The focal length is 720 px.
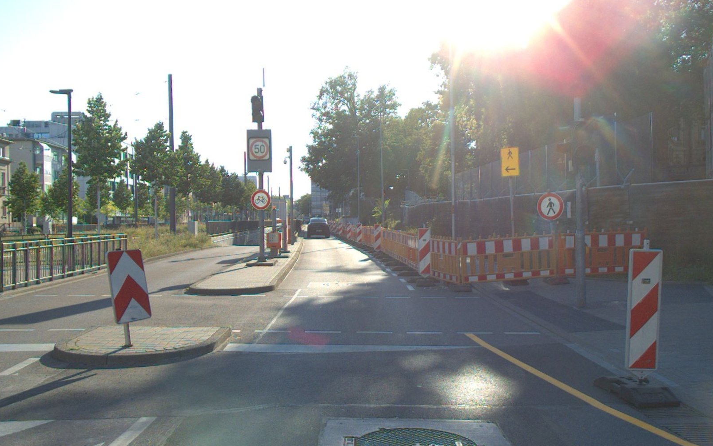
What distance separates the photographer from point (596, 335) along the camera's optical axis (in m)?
9.67

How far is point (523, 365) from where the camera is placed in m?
7.64

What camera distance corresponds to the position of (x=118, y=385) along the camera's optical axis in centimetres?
669

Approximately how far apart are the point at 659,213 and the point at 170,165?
26481 mm

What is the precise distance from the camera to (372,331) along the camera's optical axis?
1012 centimetres

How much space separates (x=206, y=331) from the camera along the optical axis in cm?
921

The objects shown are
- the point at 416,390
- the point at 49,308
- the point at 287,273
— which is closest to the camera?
the point at 416,390

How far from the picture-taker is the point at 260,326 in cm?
1052

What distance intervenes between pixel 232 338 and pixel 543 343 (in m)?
4.01

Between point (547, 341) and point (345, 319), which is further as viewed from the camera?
point (345, 319)

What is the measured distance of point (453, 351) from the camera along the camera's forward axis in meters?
8.55

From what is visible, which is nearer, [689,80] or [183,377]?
[183,377]

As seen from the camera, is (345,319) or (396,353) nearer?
(396,353)

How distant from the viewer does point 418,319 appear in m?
11.4

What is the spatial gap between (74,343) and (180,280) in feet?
32.9

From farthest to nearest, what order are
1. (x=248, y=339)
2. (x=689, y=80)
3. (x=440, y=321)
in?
(x=689, y=80), (x=440, y=321), (x=248, y=339)

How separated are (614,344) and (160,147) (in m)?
31.3

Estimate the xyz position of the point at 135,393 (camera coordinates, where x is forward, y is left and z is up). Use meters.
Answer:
(6.49, 1.99, -1.46)

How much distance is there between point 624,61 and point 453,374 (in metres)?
30.0

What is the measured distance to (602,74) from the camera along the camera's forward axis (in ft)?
123

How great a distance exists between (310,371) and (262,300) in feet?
22.3

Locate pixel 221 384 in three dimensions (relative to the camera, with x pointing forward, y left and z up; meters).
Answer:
(6.81, 1.27, -1.45)

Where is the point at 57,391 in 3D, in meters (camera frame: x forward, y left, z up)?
(6.48, 2.68, -1.44)
